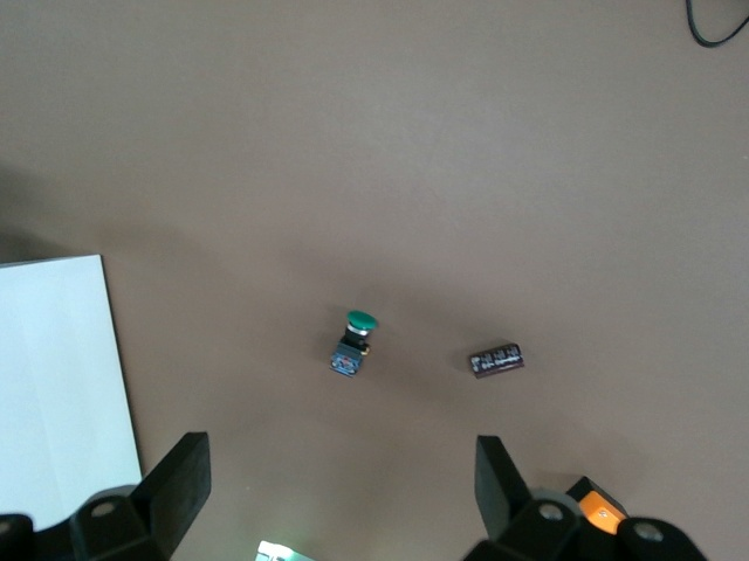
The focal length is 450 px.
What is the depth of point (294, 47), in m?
0.54
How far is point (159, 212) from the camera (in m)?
0.60
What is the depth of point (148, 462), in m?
0.67
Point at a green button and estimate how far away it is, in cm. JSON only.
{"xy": [359, 320], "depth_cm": 56.3}
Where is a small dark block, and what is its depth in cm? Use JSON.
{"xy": [500, 359], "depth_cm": 55.9}
